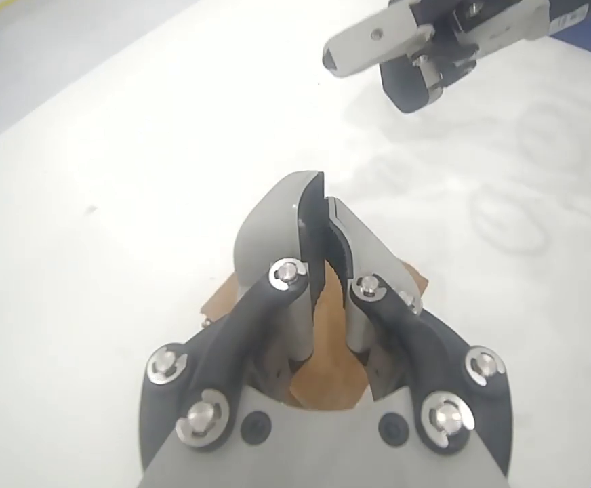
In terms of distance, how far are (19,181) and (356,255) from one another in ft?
1.244

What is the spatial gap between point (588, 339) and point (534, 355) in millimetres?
43

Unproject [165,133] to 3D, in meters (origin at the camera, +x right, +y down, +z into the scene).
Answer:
(-0.134, -0.114, 0.333)

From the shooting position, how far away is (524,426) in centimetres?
19.3

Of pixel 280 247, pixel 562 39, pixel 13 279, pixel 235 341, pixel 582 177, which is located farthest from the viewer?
pixel 562 39

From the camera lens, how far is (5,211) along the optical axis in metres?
0.318

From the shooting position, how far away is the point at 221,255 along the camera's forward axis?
26.8 cm

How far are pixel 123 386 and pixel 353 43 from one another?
0.853ft

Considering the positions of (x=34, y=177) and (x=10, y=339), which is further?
(x=34, y=177)

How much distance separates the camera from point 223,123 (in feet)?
1.082

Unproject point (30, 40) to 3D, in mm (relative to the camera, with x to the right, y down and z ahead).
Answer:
(-1534, -1155, 1768)

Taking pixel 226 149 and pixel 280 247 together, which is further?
pixel 226 149

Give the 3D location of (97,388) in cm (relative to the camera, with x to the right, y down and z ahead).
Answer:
(-13.5, 9.8, 24.1)

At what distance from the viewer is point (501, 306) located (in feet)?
0.729

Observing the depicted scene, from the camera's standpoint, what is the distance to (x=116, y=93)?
369mm

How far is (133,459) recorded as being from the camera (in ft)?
0.719

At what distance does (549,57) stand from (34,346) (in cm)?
56.8

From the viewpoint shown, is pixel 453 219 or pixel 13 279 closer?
pixel 453 219

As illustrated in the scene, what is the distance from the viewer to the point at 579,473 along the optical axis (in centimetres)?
17.9

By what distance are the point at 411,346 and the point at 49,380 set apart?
0.900ft

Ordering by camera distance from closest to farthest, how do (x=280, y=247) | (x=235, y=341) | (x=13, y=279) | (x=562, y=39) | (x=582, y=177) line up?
(x=235, y=341)
(x=280, y=247)
(x=582, y=177)
(x=13, y=279)
(x=562, y=39)

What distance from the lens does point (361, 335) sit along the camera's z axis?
0.091m

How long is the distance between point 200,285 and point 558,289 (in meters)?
0.267
